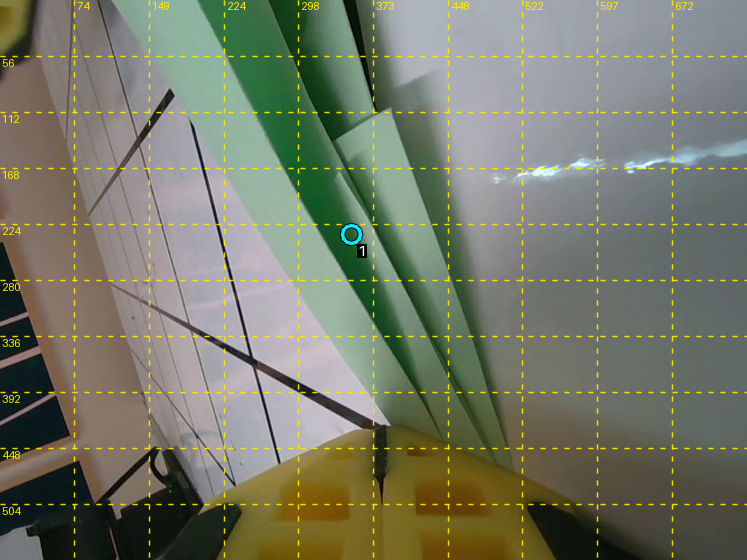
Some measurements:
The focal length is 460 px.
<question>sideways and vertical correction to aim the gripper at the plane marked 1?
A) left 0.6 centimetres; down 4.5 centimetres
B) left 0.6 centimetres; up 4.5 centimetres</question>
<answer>B) left 0.6 centimetres; up 4.5 centimetres</answer>
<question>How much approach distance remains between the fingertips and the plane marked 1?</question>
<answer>0.7 centimetres</answer>
